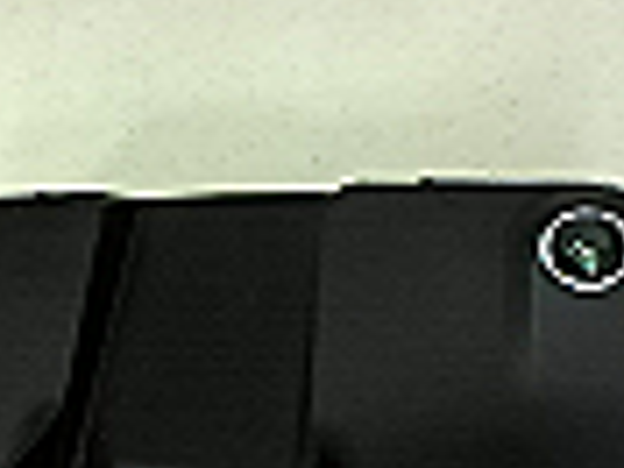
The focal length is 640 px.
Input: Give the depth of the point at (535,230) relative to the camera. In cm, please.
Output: 44.0
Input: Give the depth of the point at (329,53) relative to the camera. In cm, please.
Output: 84.4
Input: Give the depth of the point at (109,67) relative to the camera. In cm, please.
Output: 90.9
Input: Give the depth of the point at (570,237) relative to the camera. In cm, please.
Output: 42.6
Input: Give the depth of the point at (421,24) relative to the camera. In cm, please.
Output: 82.8
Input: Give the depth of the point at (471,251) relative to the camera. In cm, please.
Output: 44.6
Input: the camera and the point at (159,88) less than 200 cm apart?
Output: yes
